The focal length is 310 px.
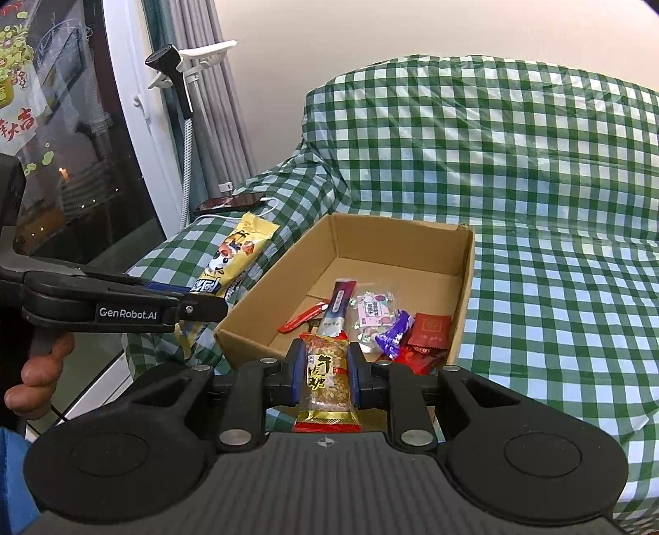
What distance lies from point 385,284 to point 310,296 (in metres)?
0.14

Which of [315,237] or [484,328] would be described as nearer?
[484,328]

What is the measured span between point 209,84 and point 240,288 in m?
0.87

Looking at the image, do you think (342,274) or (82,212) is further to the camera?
(82,212)

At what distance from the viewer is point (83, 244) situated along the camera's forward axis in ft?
3.63

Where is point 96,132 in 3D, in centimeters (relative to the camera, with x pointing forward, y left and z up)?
(103.5, 109.1, 67.6)

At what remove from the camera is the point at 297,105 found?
100.4 centimetres

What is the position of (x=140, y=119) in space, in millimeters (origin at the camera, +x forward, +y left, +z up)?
(961, 752, 630)

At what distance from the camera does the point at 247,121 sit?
113.4 centimetres

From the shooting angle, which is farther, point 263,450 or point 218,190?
point 218,190

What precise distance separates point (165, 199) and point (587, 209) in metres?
1.49

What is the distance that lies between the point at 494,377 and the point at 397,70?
2.464 ft

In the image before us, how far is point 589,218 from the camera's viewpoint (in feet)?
1.86

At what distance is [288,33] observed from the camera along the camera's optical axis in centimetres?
83.8

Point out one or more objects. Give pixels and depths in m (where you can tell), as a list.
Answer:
- open cardboard box (463, 279)
- small peanut-candy packet (327, 377): 0.115 m

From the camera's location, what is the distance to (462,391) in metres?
0.07

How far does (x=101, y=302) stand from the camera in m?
0.12

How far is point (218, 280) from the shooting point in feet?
0.71
